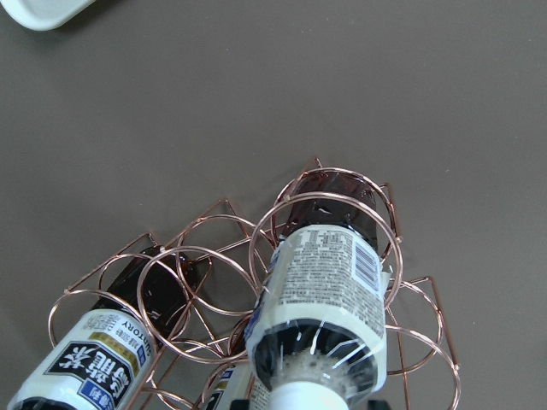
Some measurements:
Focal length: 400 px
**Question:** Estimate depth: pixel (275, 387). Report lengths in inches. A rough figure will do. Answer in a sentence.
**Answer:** In this image, the depth of pixel (275, 387) is roughly 6 inches.

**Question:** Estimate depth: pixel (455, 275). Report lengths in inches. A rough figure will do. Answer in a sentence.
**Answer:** In this image, the depth of pixel (455, 275) is roughly 13 inches.

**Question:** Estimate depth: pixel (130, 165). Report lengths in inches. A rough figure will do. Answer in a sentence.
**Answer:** In this image, the depth of pixel (130, 165) is roughly 14 inches.

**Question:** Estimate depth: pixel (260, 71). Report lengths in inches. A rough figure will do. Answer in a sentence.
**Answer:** In this image, the depth of pixel (260, 71) is roughly 12 inches.

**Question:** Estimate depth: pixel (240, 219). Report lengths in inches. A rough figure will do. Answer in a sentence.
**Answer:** In this image, the depth of pixel (240, 219) is roughly 14 inches.

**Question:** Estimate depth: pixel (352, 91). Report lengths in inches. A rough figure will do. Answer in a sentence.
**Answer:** In this image, the depth of pixel (352, 91) is roughly 12 inches.

